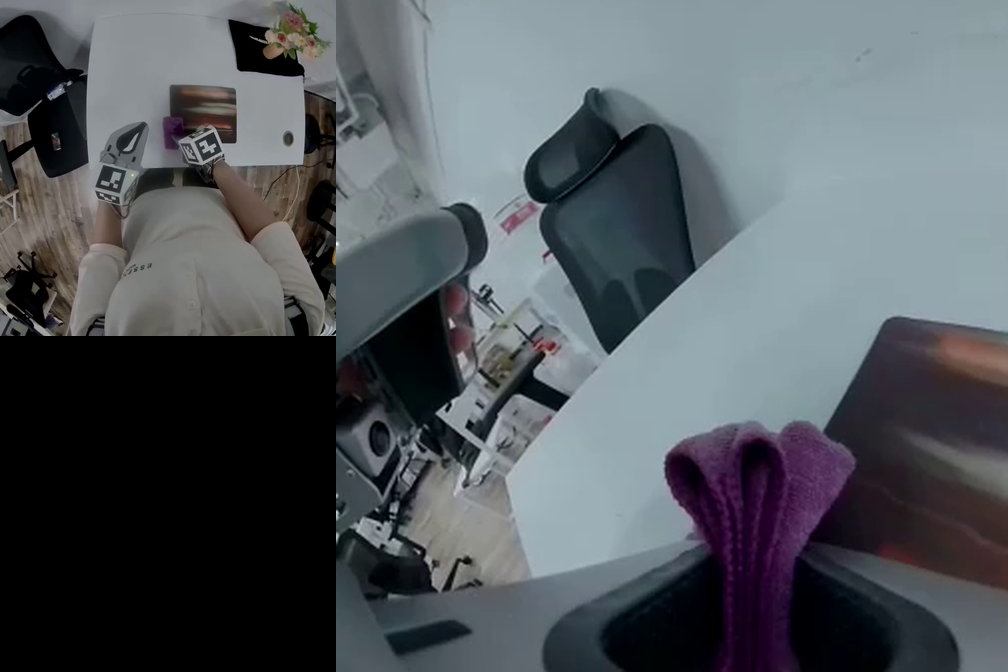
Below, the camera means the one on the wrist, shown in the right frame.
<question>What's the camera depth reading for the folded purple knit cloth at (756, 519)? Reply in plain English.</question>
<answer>It's 0.080 metres away.</answer>
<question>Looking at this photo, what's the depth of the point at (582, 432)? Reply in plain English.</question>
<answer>It's about 0.292 metres away.</answer>
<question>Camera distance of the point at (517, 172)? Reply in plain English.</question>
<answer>Close to 1.270 metres.</answer>
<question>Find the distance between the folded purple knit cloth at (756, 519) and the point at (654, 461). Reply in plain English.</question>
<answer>Roughly 0.130 metres.</answer>
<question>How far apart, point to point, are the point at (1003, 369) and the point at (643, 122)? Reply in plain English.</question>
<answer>0.754 metres or so.</answer>
